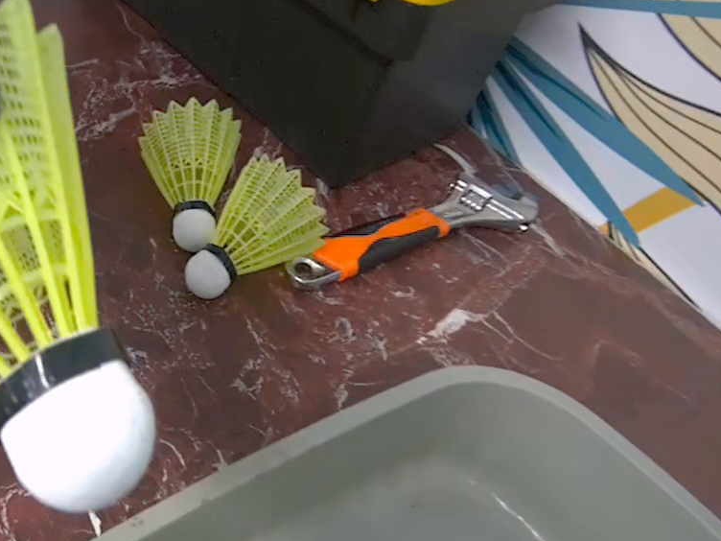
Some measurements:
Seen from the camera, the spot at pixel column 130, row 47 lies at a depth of 0.52 m.
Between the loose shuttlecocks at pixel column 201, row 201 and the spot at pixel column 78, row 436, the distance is 0.30 m.
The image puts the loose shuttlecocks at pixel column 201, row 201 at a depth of 0.38 m.
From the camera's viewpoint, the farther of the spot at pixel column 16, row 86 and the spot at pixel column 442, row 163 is the spot at pixel column 442, row 163.
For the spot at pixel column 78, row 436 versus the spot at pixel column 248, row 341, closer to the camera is the spot at pixel column 78, row 436.
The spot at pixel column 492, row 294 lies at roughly 0.46 m from the camera.
